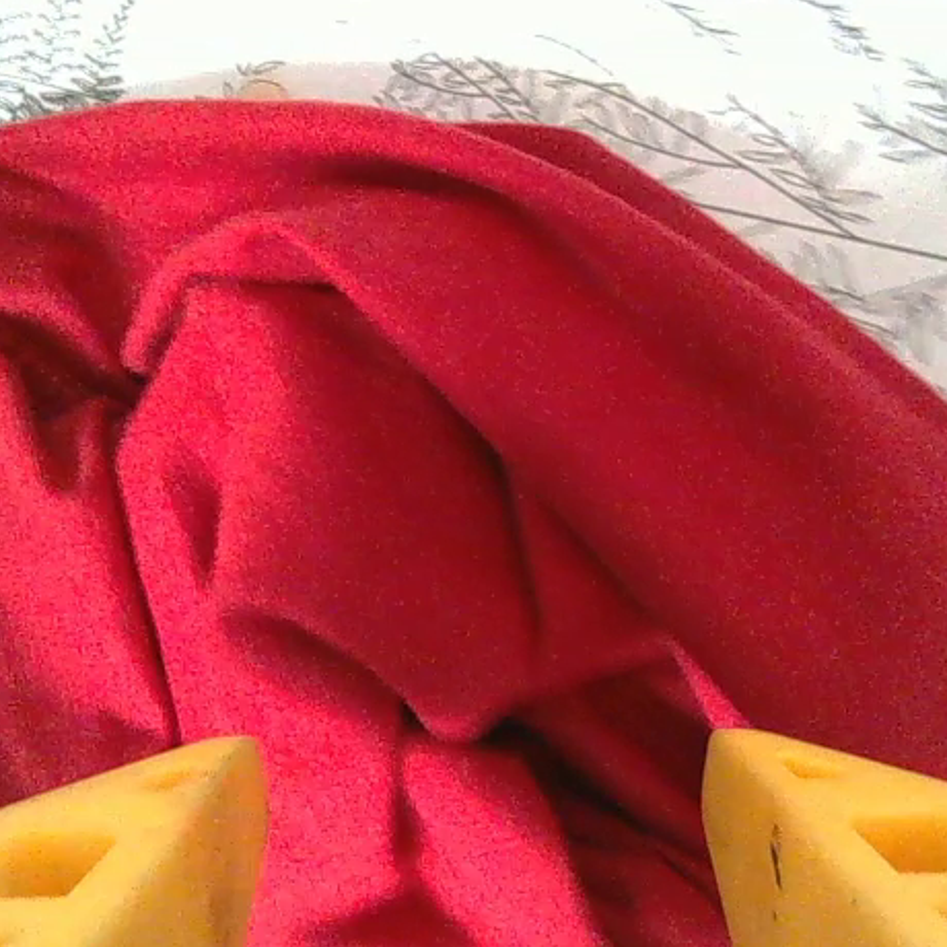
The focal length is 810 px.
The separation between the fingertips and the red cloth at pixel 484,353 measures 7 cm.
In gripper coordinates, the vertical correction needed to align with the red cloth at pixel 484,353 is 3 cm up.
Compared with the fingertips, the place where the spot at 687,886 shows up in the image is lower.
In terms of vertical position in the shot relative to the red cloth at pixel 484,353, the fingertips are further down.
